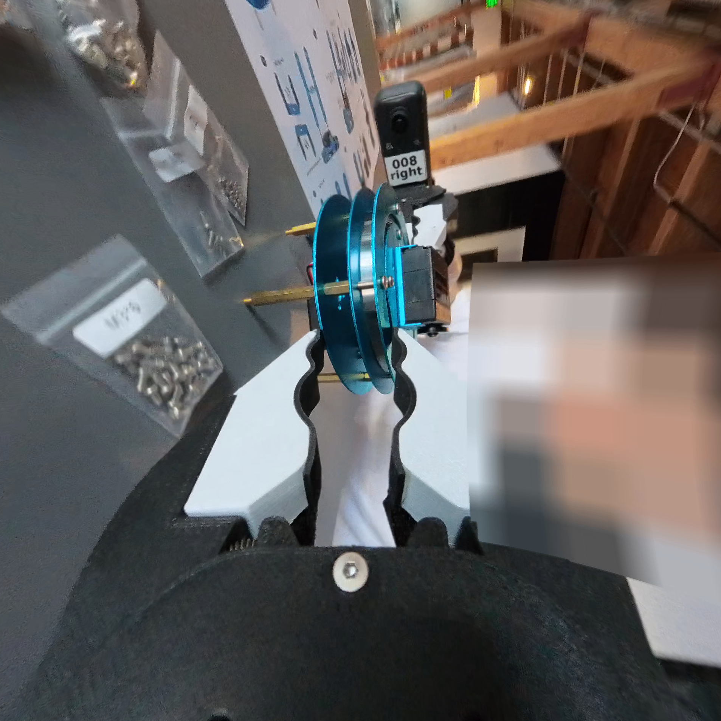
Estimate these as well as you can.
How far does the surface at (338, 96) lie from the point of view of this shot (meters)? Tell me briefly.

The estimated depth of the surface at (338, 96) from the camera is 0.296 m.

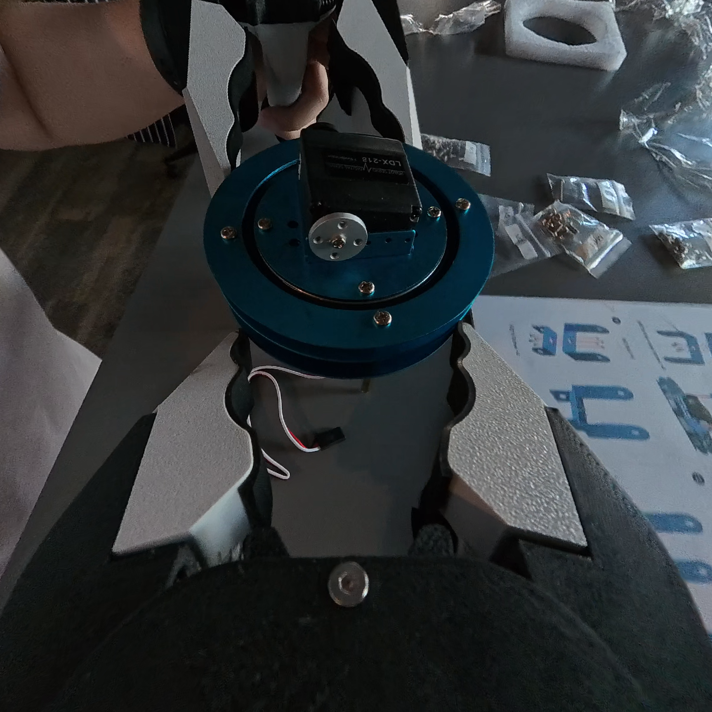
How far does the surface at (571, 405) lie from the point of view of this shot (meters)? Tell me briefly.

The estimated depth of the surface at (571, 405) from the camera is 0.183 m.

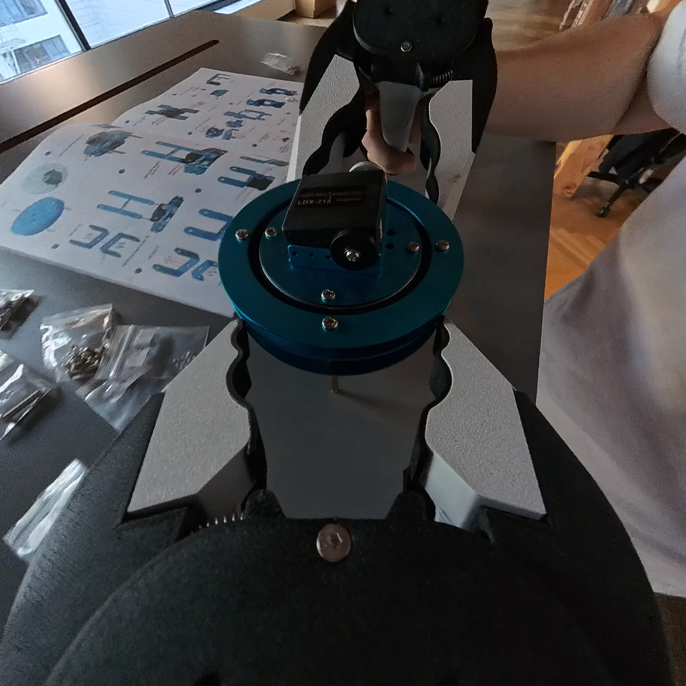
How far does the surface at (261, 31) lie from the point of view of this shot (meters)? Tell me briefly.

The estimated depth of the surface at (261, 31) from the camera is 0.553 m.

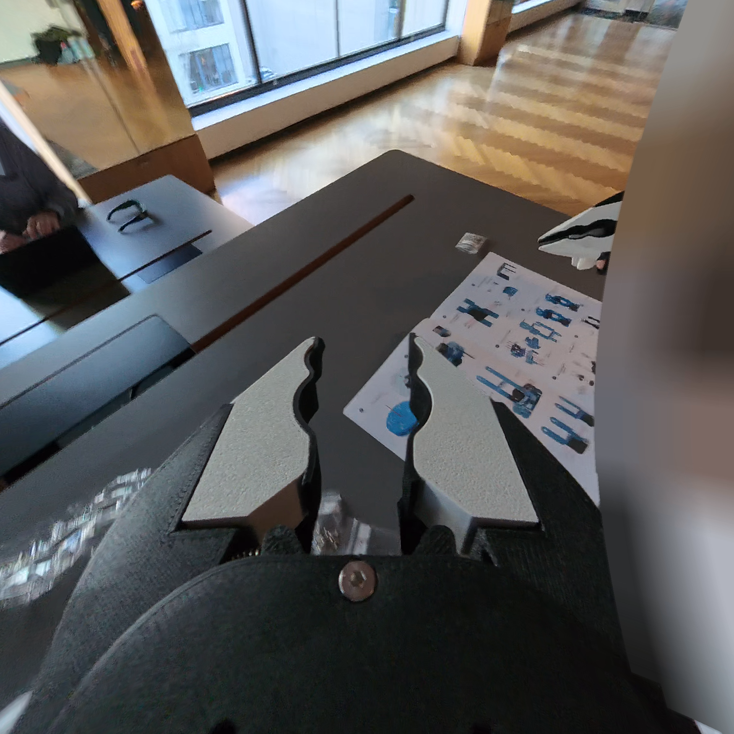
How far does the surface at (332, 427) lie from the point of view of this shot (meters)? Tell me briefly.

The estimated depth of the surface at (332, 427) from the camera is 0.380 m.

